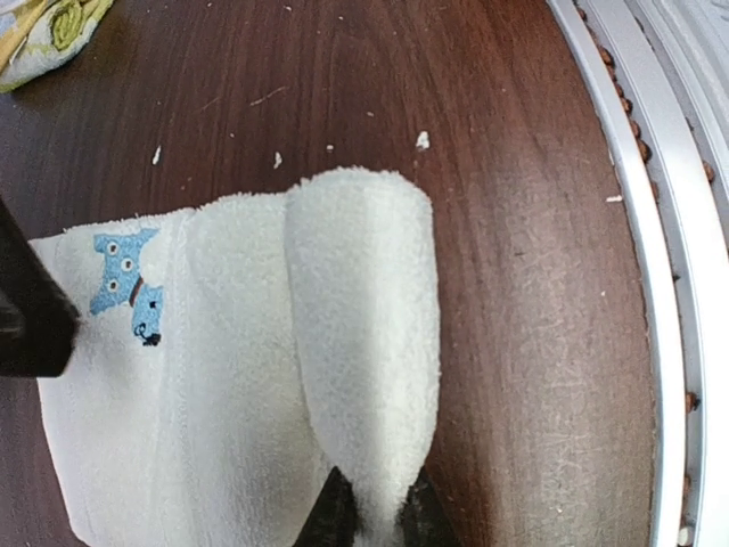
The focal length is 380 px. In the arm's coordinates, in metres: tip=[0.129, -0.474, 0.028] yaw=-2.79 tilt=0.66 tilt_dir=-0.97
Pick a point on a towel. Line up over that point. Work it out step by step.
Towel: pixel (256, 352)
Going straight down, the gripper lands at: (378, 483)
Gap right in the image ≈ -0.039 m
Gap up in the image ≈ 0.035 m
Image right, in the arm's axes = (cos(yaw), sin(yaw)) = (cos(-2.79), sin(-2.79)) = (-0.939, -0.344)
Image up, in the arm's axes = (-sin(yaw), cos(yaw)) = (0.344, -0.939)
Move = gap right * image right + gap up * image up = -0.039 * (-0.939, -0.344) + 0.035 * (0.344, -0.939) = (0.049, -0.019) m
Goal = tip + move = (0.129, -0.474) + (0.049, -0.019) = (0.178, -0.493) m
Distance to move = sqrt(0.049^2 + (-0.019)^2) = 0.053 m
Lined up before the move (within 0.02 m)? 0.053 >= 0.02, so no
